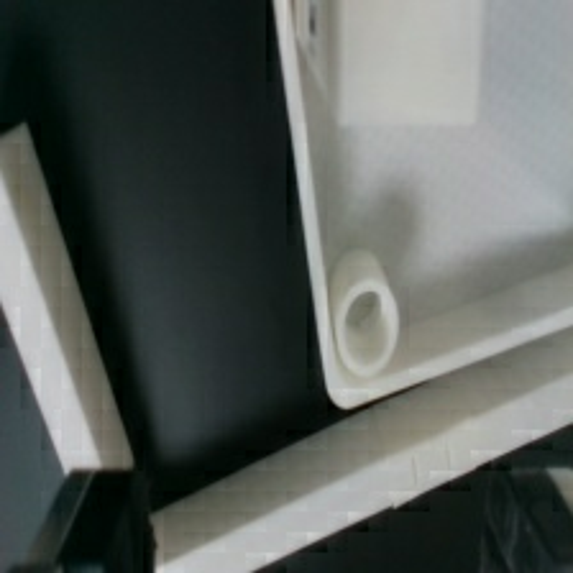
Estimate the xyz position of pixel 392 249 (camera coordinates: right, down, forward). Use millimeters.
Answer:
(58, -10, 231)

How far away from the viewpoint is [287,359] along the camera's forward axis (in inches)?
9.74

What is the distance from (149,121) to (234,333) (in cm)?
8.2

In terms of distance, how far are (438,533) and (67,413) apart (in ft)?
0.796

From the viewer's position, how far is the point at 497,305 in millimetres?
236

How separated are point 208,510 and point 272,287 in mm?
90

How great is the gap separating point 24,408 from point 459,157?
26.5 cm

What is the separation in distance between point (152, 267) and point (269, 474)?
0.101 meters

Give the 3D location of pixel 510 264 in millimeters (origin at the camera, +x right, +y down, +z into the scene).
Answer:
(130, -6, 239)

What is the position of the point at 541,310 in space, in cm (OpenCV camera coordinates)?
(13.9, 0.9, 22.5)

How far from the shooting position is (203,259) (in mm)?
229

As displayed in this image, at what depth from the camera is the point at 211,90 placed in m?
0.208

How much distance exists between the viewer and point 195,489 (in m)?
0.265

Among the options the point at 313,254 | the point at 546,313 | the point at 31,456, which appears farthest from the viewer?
the point at 31,456

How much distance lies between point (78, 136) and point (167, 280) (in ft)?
0.200

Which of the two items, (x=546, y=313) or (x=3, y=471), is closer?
(x=546, y=313)

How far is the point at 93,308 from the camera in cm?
23.2

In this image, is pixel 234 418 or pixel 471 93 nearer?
pixel 471 93

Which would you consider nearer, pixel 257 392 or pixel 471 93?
pixel 471 93

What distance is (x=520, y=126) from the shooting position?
22.0 cm

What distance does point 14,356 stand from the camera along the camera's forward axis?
0.234 m

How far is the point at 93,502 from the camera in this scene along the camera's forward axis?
74mm

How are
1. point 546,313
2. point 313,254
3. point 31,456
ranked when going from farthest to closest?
1. point 31,456
2. point 546,313
3. point 313,254
